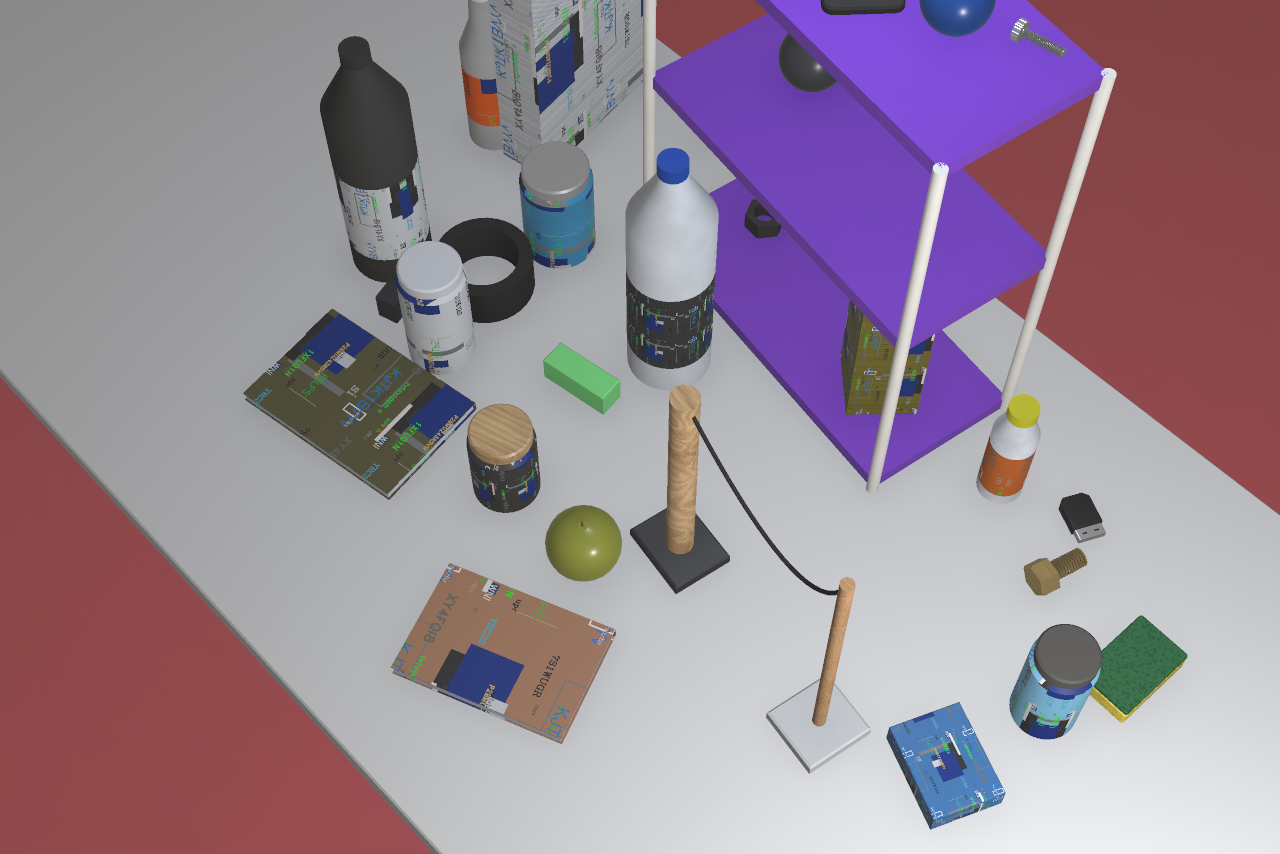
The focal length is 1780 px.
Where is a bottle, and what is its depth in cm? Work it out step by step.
Pixel: (670, 275)
Edges: (626, 269), (715, 269)
Apparent span = 715 - 626 = 89 px
True span ≈ 8.5 cm
Distance = focal length × true span / apparent span = 1780 × 8.5 / 89 = 170.0 cm
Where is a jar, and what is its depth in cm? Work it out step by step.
Pixel: (503, 458)
Edges: (469, 461), (537, 455)
Apparent span = √((537 - 469)² + (461 - 455)²) = 68 px
True span ≈ 6.6 cm
Distance = focal length × true span / apparent span = 1780 × 6.6 / 68 = 172.8 cm
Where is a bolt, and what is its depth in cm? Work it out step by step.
Pixel: (1035, 38)
Edges: (1013, 27), (1064, 52)
Apparent span = √((1064 - 1013)² + (52 - 27)²) = 57 px
True span ≈ 4.5 cm
Distance = focal length × true span / apparent span = 1780 × 4.5 / 57 = 140.5 cm
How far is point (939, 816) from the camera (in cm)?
157.8
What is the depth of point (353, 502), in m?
1.781
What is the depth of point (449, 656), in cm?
167.6
